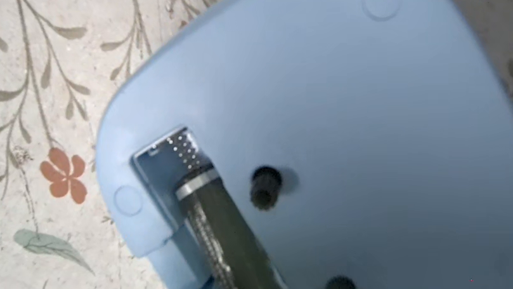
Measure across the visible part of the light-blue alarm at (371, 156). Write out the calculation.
Real size ≈ 8.4 cm
Opposite edges: (160, 278), (500, 83)
Size in pixels = √((500 − 160)² + (278 − 83)²) = 392 px
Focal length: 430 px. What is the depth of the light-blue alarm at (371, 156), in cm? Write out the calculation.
Distance from the camera = focal length × real size / size in pixels = 430 × 8.4 / 392 = 9.2 cm
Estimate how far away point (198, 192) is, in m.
0.094
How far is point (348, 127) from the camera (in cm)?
8.7
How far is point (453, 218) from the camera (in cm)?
8.8
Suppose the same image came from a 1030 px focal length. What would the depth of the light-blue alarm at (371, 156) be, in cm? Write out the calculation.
Distance from the camera = focal length × real size / size in pixels = 1030 × 8.4 / 392 = 22.1 cm
